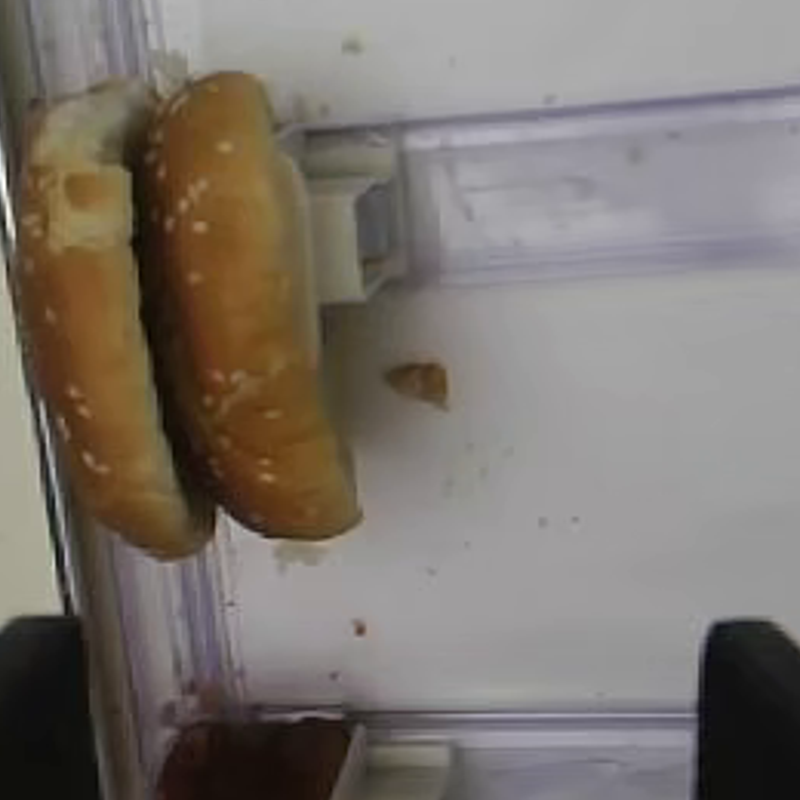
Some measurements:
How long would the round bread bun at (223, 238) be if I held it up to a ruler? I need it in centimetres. 8cm
